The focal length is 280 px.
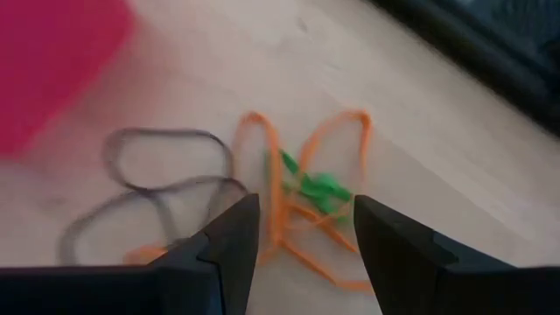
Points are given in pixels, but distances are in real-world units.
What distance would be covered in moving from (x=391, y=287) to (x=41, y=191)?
17.0cm

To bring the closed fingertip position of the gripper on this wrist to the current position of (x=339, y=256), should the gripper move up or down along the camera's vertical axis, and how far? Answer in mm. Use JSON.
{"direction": "down", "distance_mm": 33}

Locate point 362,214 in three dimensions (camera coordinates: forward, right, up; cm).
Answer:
(9.6, 2.8, -1.9)

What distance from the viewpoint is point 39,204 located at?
14.5 centimetres

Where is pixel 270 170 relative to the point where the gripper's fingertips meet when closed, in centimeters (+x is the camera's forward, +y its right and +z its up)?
(4.3, -1.6, 1.2)

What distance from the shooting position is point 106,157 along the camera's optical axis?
15.0 centimetres

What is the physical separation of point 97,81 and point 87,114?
0.061ft

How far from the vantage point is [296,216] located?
149mm

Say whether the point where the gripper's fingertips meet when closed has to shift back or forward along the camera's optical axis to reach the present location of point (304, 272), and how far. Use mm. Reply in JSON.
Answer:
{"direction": "forward", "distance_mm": 38}

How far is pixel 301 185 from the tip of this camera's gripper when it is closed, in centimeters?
4.3

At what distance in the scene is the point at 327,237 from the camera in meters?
0.150

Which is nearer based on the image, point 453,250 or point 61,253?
point 453,250

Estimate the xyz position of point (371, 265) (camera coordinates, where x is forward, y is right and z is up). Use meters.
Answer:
(0.090, 0.029, -0.034)

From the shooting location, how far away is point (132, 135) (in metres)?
0.152

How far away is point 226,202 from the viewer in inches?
5.94

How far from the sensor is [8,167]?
0.481 feet

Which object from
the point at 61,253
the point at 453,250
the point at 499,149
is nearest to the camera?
the point at 453,250

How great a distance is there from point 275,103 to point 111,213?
104mm

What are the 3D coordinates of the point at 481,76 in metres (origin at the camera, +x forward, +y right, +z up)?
(0.164, 0.117, 0.048)

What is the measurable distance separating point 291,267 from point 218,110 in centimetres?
9.2

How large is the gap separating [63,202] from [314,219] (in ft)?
0.430

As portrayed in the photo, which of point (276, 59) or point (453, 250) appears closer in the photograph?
point (453, 250)

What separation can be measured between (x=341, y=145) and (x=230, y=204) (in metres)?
0.069

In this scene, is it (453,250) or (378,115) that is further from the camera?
(378,115)

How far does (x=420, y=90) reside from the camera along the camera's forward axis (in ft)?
0.540

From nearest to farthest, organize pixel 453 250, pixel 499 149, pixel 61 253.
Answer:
pixel 453 250, pixel 61 253, pixel 499 149

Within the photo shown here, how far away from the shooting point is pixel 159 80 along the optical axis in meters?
0.156
